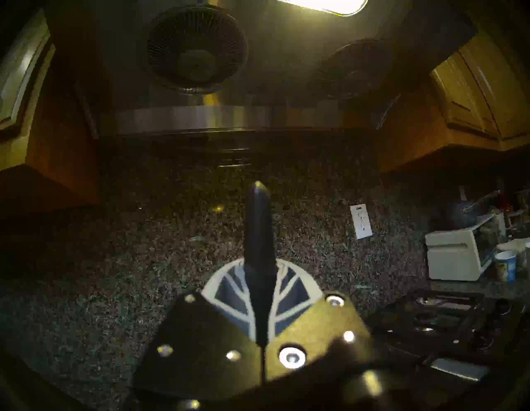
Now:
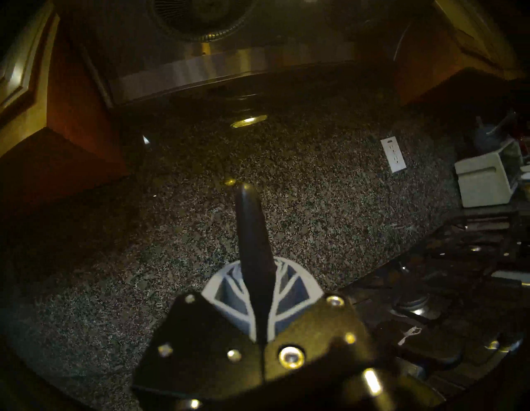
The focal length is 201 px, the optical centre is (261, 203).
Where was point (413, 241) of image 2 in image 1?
[370, 308]
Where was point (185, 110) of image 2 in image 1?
[165, 152]
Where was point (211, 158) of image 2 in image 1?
[180, 201]
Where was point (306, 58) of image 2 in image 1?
[288, 122]
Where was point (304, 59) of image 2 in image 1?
[285, 123]
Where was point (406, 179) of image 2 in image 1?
[370, 246]
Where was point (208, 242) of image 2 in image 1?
[160, 282]
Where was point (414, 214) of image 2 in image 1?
[375, 282]
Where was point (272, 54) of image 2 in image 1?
[256, 114]
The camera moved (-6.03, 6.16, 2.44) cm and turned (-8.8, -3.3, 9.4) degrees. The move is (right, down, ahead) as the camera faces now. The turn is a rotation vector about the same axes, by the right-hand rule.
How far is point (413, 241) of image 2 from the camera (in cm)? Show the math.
Same point in image 1: (370, 308)
Lens distortion: too large to triangulate
Estimated depth ≈ 60.9 cm
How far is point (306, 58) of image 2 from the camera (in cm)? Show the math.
Same point in image 1: (288, 122)
Lens distortion: too large to triangulate
Estimated depth ≈ 51.8 cm
